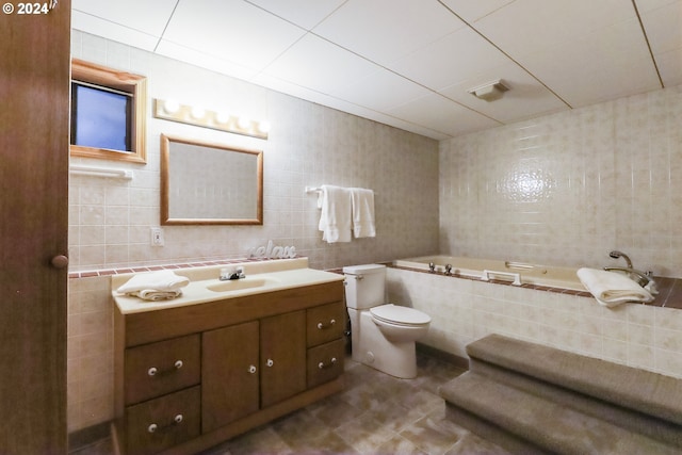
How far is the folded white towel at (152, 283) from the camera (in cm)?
148.0
